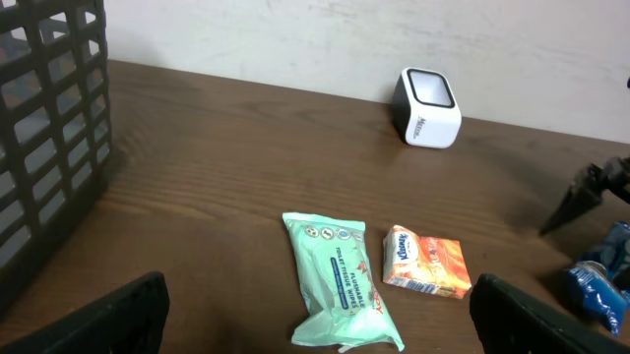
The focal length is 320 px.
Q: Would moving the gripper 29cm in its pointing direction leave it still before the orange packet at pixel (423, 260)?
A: no
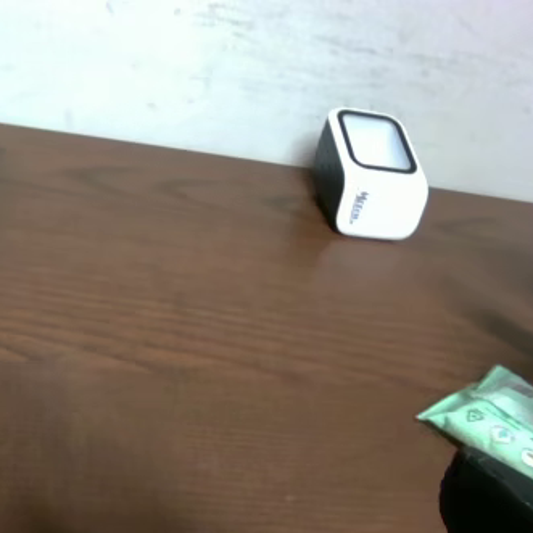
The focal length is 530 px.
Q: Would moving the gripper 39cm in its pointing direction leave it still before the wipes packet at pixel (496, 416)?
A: no
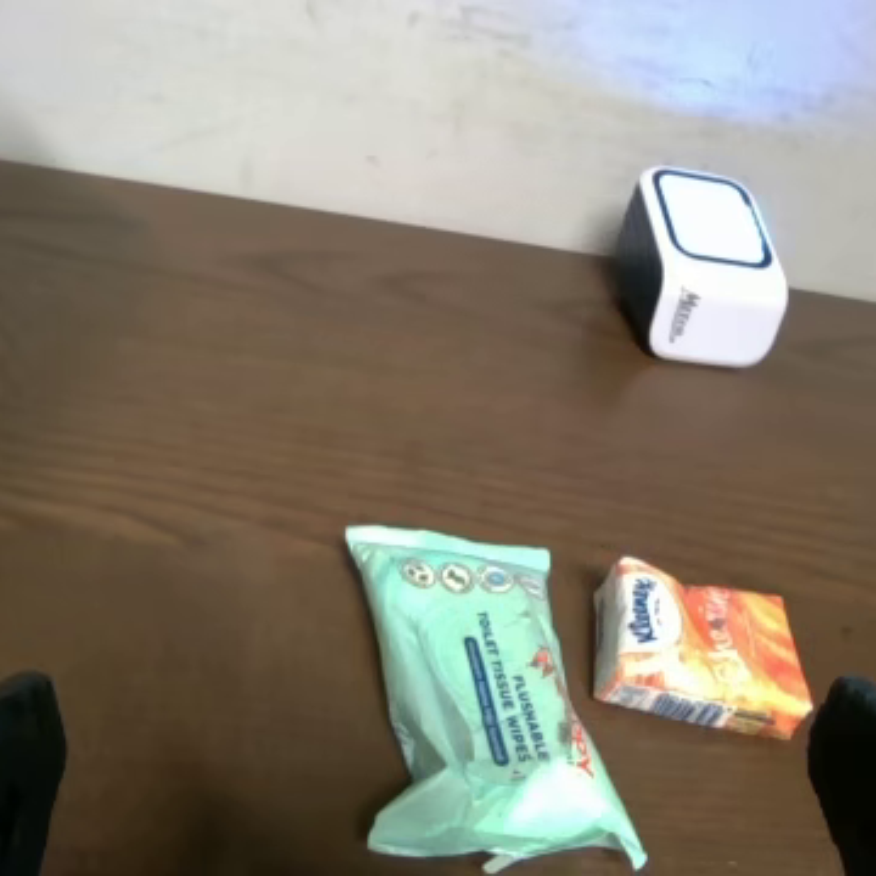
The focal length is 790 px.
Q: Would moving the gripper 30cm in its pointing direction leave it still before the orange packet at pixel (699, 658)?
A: no
